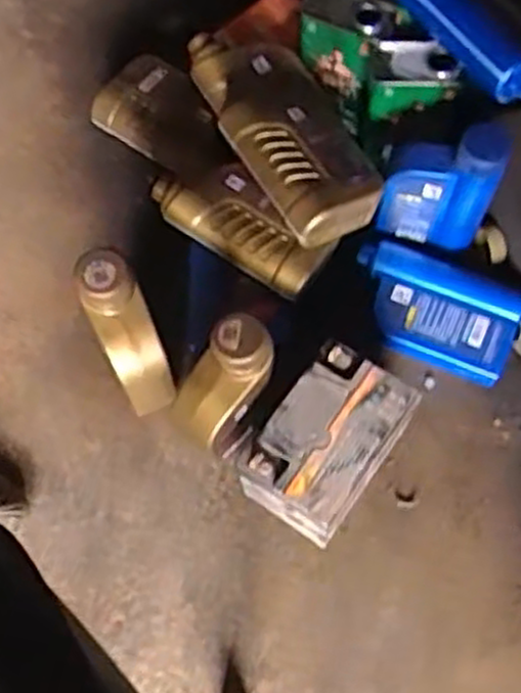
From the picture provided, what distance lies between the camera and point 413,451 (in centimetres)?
98.5

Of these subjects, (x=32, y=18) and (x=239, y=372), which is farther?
(x=32, y=18)

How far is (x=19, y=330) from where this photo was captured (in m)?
1.055

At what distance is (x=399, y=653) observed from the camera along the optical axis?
89.1 cm

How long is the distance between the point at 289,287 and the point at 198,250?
0.156 meters

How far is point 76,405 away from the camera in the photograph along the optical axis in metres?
0.999

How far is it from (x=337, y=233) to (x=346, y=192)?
0.159 feet

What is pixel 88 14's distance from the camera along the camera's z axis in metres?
1.288

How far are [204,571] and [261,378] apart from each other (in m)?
0.270

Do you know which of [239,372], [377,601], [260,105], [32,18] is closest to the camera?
[239,372]

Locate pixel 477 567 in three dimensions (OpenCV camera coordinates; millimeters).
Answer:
(262, 268, 933)

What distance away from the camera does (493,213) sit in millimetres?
1072

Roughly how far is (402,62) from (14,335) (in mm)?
611

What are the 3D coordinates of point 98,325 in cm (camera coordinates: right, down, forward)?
(-17.5, -2.2, 84.9)

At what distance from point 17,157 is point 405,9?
563 millimetres

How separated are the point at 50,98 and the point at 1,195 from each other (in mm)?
192

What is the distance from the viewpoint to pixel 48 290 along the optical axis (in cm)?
106.7

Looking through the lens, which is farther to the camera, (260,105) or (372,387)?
(260,105)

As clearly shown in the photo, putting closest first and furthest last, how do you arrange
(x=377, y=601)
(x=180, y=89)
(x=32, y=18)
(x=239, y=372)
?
(x=239, y=372), (x=377, y=601), (x=180, y=89), (x=32, y=18)

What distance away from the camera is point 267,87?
105.1 cm

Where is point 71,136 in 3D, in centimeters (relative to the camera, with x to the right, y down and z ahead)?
(-27.8, -30.7, 116.8)

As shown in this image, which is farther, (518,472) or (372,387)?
(518,472)

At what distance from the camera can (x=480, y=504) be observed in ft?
3.172
